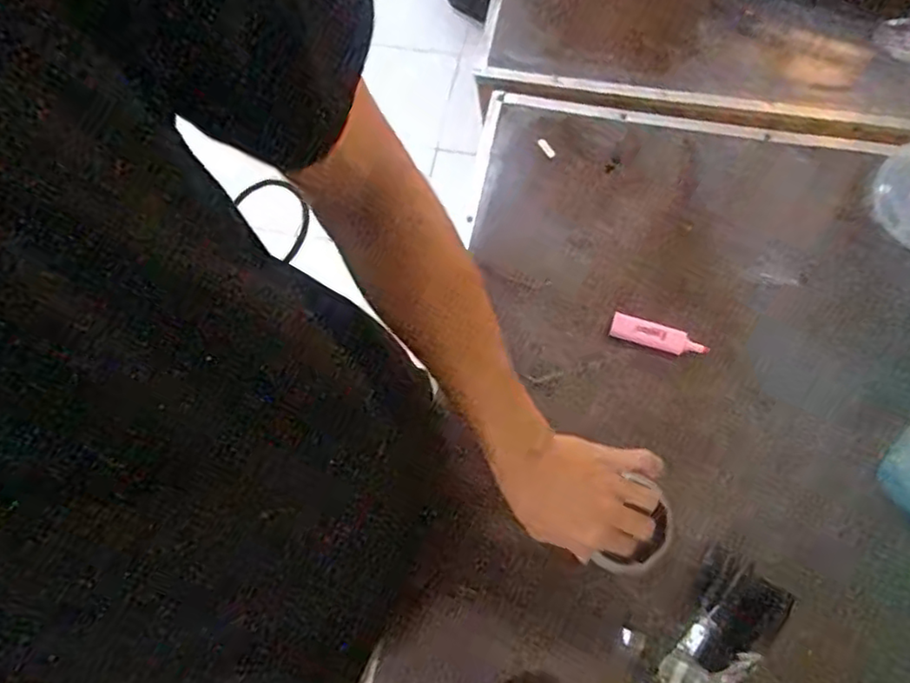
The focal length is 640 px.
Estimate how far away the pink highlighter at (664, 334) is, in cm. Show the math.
Edge pixels: (610, 323), (707, 351)
True size ≈ 10.5 cm
Size in the image = sqrt((707 - 610)^2 + (351 - 323)^2) = 101 px
Distance = focal length * true size / size in the image = 640 * 10.5 / 101 = 66.5 cm
